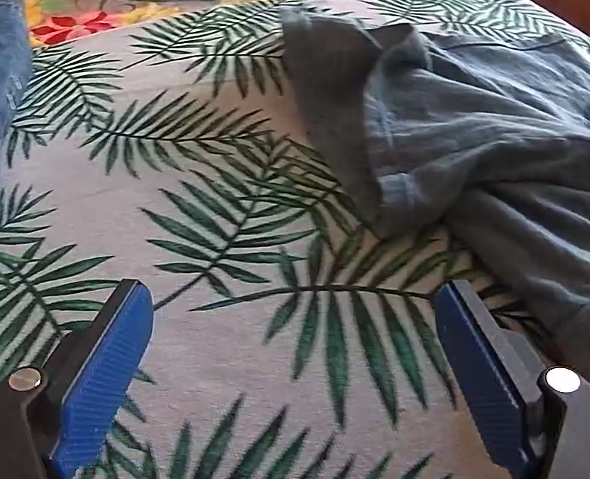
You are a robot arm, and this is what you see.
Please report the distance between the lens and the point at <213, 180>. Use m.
roughly 0.212 m

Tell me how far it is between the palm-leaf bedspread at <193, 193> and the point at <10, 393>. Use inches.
roughly 5.8 in

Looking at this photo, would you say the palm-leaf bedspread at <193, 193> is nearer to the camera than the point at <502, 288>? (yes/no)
no

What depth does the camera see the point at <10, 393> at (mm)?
roughly 68 mm

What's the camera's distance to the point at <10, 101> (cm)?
roughly 22.2 cm

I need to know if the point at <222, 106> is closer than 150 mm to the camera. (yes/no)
no

